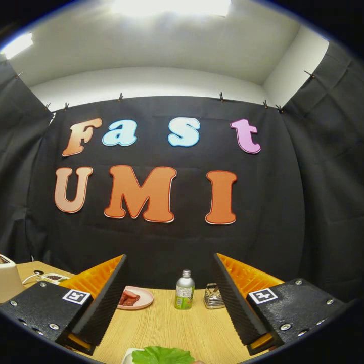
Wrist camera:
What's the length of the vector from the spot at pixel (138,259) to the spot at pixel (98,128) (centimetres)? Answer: ~101 cm
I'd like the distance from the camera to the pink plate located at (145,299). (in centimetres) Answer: ~46 cm
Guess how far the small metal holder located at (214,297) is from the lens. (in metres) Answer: ~0.42 m
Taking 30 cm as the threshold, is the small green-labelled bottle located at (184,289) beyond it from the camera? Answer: yes
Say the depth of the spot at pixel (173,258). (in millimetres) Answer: ~722 mm
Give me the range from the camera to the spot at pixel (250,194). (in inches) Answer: ~33 in
